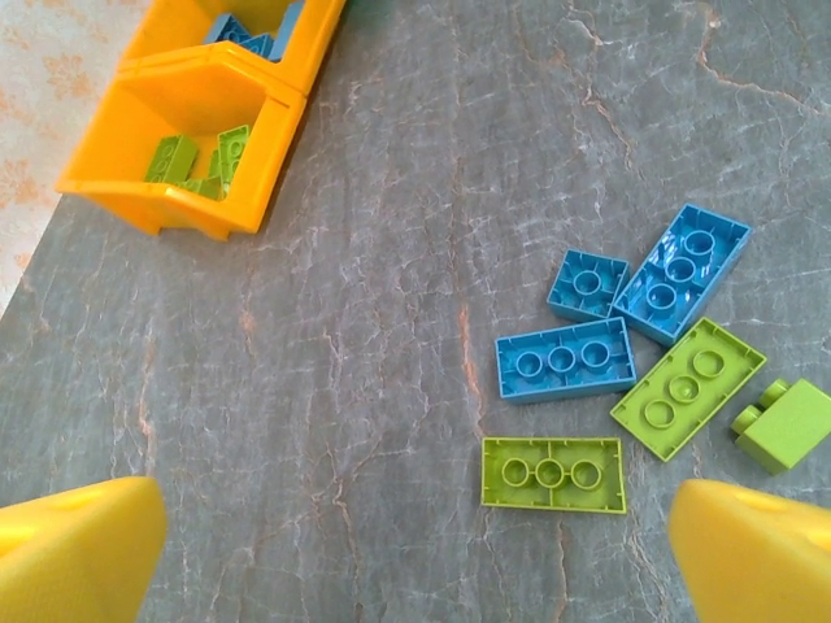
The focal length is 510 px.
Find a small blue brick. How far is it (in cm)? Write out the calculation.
Pixel: (590, 282)
Opposite edges: (577, 321), (598, 256)
Span in the image = √((598 − 577)² + (321 − 256)²) = 68 px
Physical span ≈ 3.5 cm
Distance from the camera = focal length × physical span ÷ span in the image = 510 × 3.5 ÷ 68 = 26.2 cm
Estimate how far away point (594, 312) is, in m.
0.262
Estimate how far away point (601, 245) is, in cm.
28.5
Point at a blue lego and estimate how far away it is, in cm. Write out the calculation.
Pixel: (696, 252)
Opposite edges: (640, 330), (723, 217)
Span in the image = √((723 − 640)² + (330 − 217)²) = 140 px
Physical span ≈ 6.7 cm
Distance from the camera = focal length × physical span ÷ span in the image = 510 × 6.7 ÷ 140 = 24.4 cm
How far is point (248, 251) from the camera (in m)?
0.406
